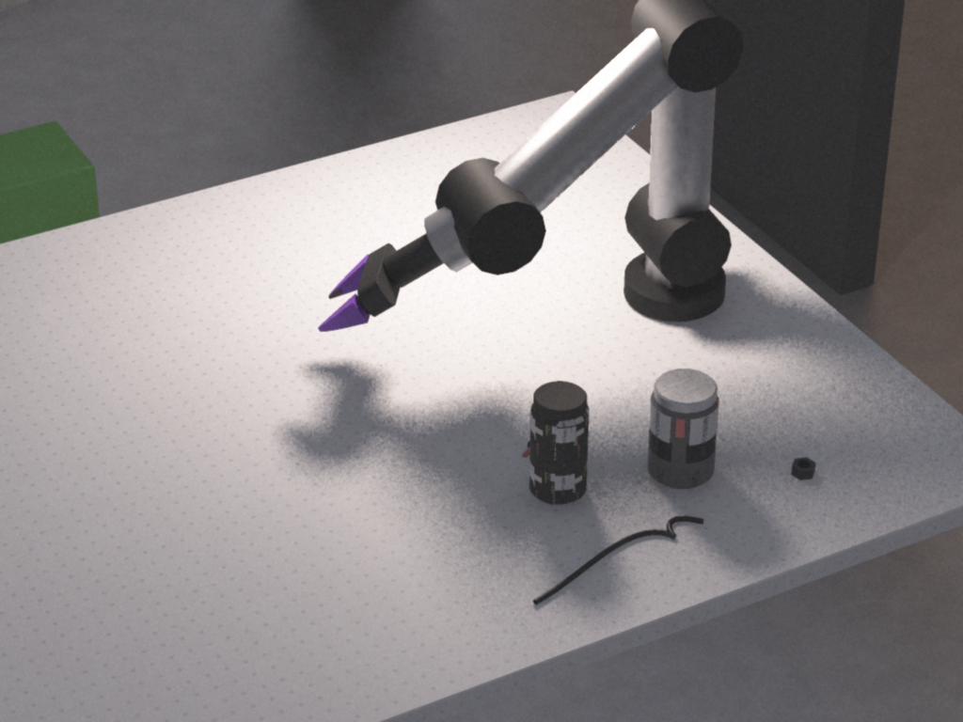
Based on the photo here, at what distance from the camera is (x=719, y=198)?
5278 mm

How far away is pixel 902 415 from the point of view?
3.09 metres

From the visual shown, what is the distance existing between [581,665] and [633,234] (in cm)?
71.8

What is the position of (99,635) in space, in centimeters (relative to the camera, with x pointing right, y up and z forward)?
(-41.4, -29.7, 274.8)

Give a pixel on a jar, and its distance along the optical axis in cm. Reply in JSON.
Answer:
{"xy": [683, 429], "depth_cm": 290.7}

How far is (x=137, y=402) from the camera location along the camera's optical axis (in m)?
3.10

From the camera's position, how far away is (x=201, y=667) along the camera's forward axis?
2.71 metres

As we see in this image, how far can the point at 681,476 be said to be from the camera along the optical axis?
2946 mm

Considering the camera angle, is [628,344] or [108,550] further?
[628,344]

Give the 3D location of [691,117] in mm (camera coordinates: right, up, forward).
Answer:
(258, 299, 3108)

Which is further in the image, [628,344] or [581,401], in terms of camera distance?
[628,344]

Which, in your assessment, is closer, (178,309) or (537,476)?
(537,476)

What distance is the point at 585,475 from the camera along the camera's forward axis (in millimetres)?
2932

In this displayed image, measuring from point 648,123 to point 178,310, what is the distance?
243.4cm

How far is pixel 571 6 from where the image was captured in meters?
6.00

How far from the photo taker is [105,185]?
5.31 meters

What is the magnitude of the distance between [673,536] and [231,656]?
1.728 feet

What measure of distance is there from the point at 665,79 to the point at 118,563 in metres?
0.87
